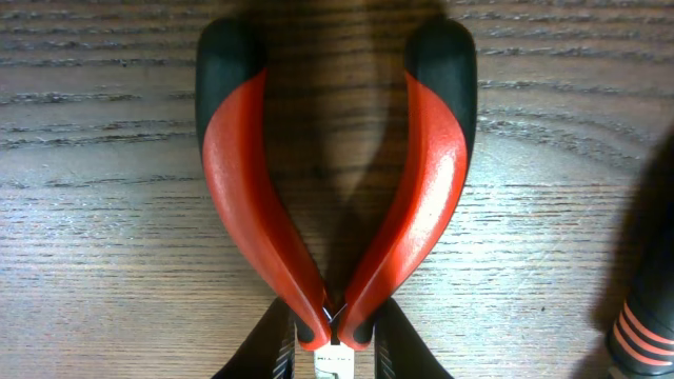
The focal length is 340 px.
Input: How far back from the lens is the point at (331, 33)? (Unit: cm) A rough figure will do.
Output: 6 centimeters
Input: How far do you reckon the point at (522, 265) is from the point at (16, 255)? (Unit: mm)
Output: 140 millimeters
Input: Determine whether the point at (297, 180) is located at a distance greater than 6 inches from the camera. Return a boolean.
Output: False
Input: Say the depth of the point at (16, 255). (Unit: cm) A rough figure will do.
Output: 9 centimeters
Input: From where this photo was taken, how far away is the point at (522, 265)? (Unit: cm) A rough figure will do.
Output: 9 centimeters
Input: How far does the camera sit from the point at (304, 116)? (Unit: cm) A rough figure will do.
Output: 7 centimeters
